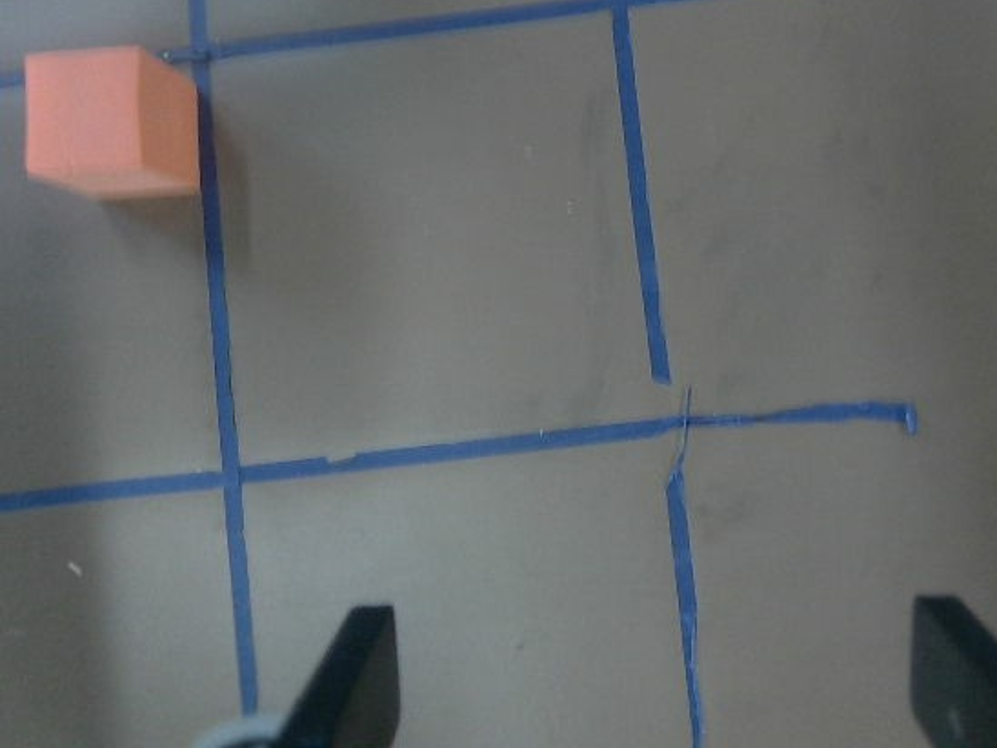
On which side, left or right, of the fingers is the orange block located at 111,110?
left

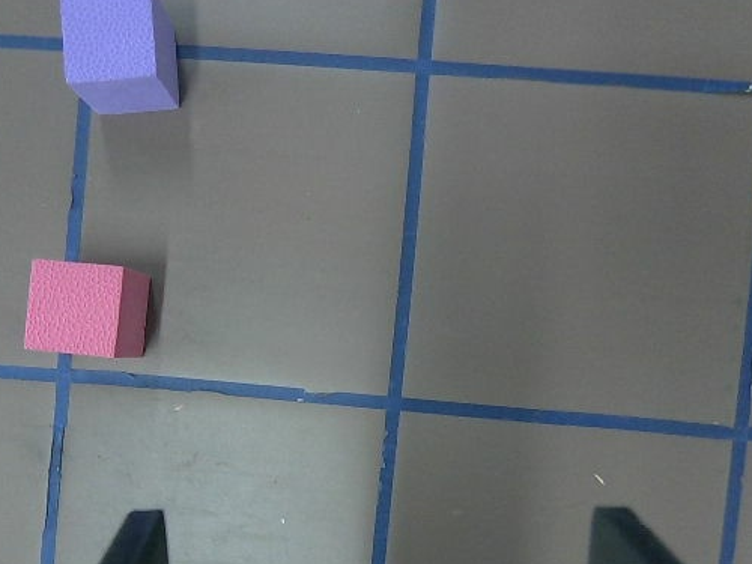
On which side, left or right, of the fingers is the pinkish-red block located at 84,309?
left

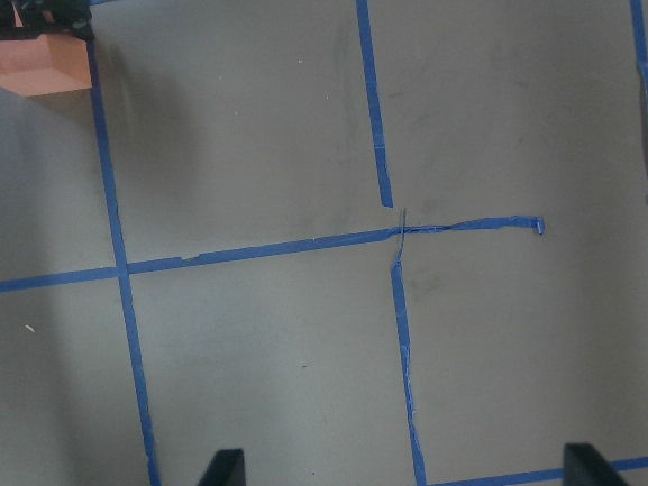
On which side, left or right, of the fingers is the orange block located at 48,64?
left

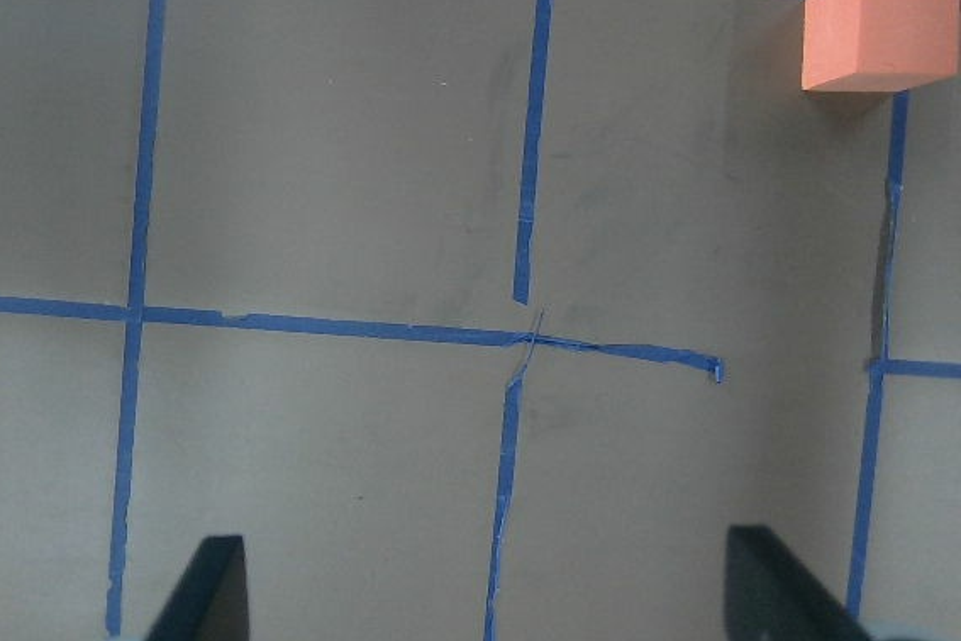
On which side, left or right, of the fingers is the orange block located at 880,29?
right

